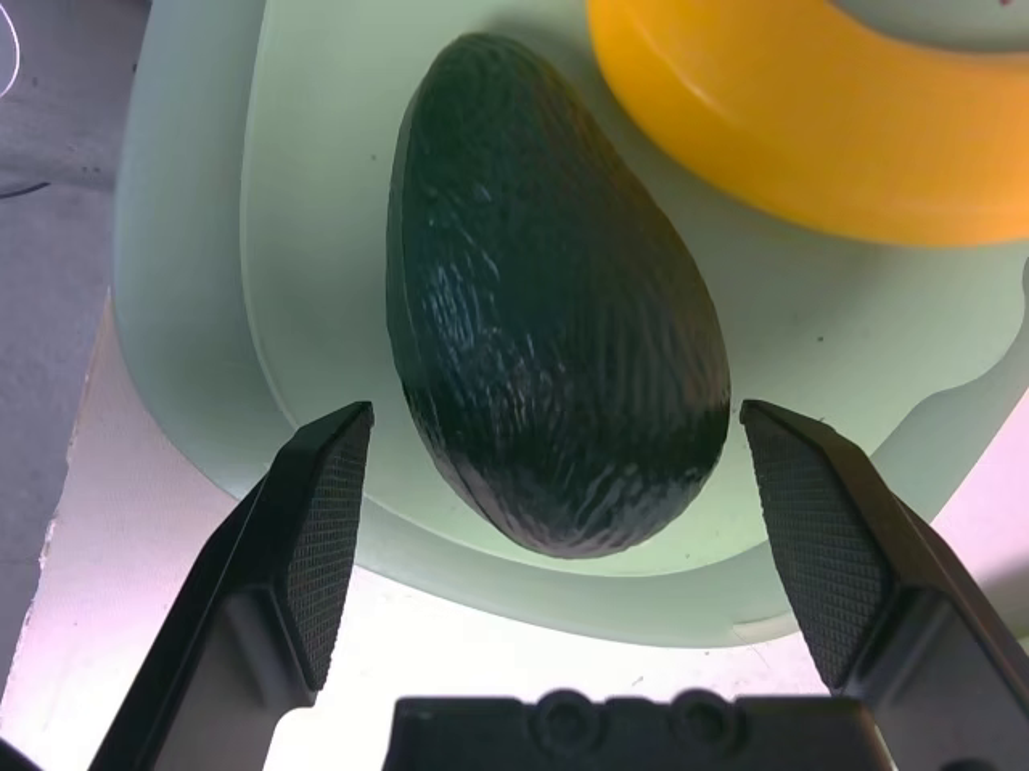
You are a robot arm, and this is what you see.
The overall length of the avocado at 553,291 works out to 90 mm.
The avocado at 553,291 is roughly 53 mm across.
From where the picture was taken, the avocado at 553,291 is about 97 mm away.
